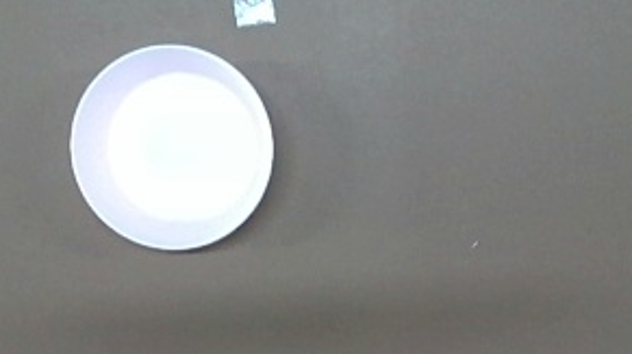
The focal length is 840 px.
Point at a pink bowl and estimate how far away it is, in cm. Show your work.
Pixel: (174, 146)
Edge pixels: (172, 44), (172, 250)
Span in pixels = 250 - 44 = 206 px
Real span ≈ 12.7 cm
Distance = focal length · real span / span in pixels = 840 · 12.7 / 206 = 51.8 cm
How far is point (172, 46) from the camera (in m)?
0.50
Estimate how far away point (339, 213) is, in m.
0.54
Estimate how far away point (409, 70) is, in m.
0.52
